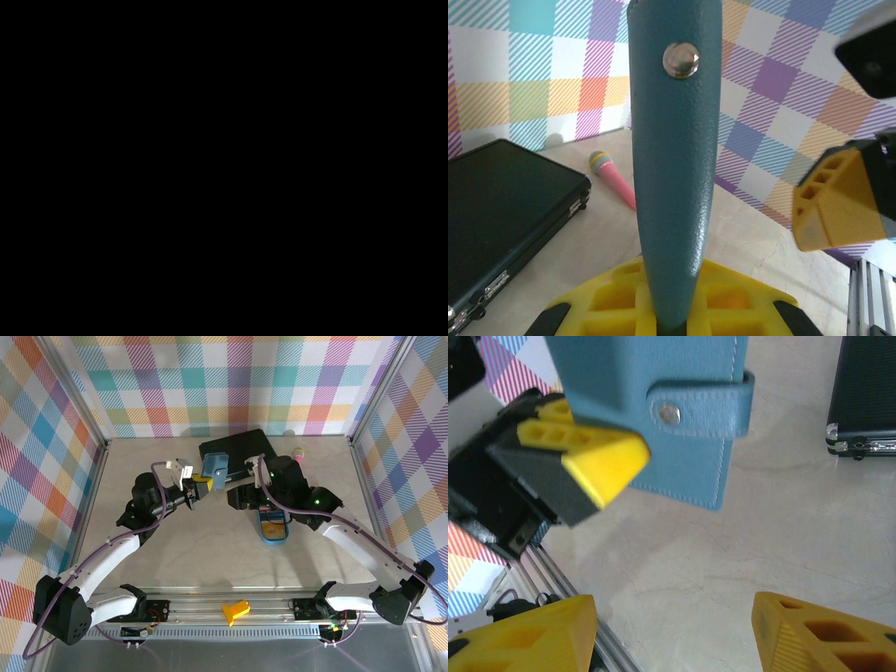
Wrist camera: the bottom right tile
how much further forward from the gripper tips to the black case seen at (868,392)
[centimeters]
29.8 cm.
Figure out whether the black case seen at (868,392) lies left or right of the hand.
Right.
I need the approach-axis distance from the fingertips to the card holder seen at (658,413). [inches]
2.1 in.
